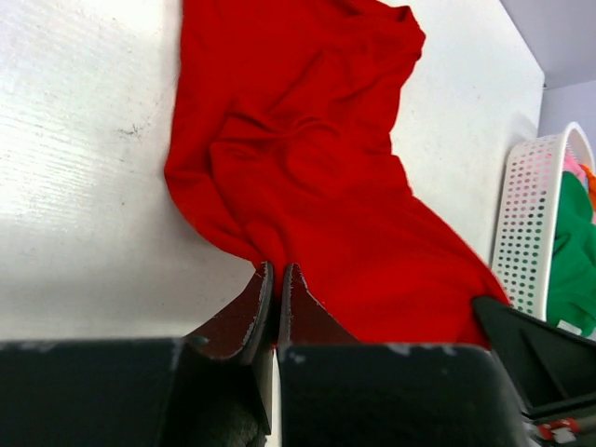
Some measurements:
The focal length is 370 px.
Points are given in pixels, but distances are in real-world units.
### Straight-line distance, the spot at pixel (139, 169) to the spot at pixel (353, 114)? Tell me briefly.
I'd say 7.6 in.

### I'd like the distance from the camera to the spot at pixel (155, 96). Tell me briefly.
Estimated at 9.2 in.

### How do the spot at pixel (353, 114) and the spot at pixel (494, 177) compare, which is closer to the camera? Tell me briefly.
The spot at pixel (353, 114) is closest.

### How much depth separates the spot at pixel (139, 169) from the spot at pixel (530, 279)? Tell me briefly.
The spot at pixel (530, 279) sits 11.4 in further back.

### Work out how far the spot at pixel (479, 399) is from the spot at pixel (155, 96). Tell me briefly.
Close to 9.9 in.

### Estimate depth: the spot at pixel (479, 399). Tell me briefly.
The camera is 1.2 in from the spot at pixel (479, 399).

